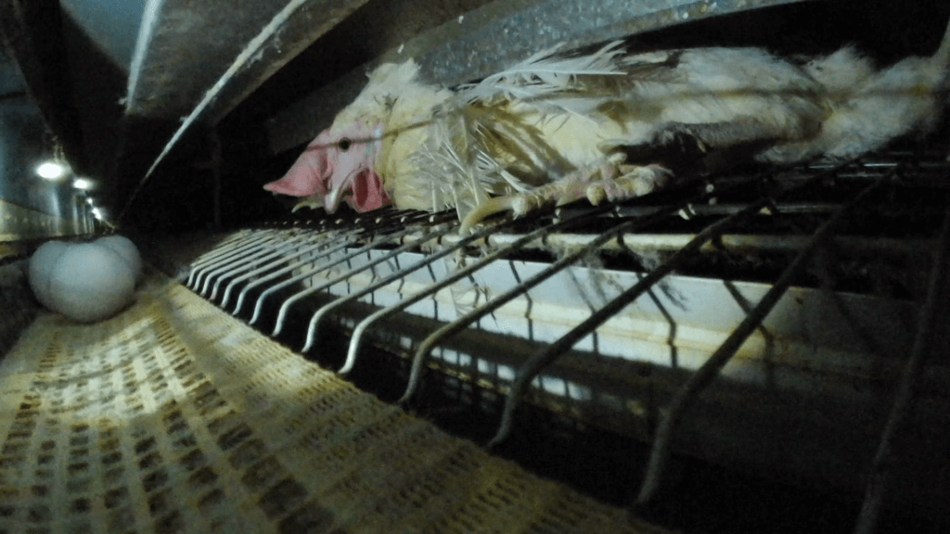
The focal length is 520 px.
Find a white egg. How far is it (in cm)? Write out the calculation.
Pixel: (90, 282)
Edges: (49, 290), (133, 275)
Span in pixels = sqrt((133 - 49)**2 + (290 - 275)**2) = 85 px
True span ~ 4.5 cm
Depth = focal length * true span / span in pixels = 520 * 4.5 / 85 = 27.5 cm
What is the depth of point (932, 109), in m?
0.155
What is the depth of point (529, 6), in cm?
22.5
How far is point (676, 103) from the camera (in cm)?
16.8
